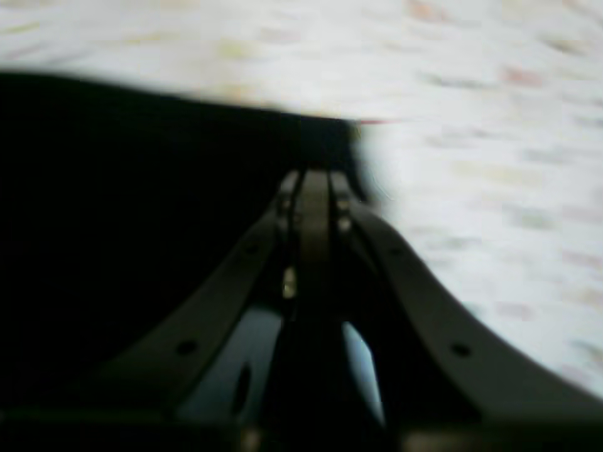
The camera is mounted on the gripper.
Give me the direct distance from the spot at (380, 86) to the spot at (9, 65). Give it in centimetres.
About 19.4 centimetres.
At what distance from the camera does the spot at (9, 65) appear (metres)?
About 0.184 metres.
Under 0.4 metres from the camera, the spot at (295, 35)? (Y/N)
Y.
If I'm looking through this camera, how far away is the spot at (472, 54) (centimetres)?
About 19.2 centimetres.
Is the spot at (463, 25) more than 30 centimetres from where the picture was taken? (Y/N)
N.
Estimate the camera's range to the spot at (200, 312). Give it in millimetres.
About 67 millimetres.
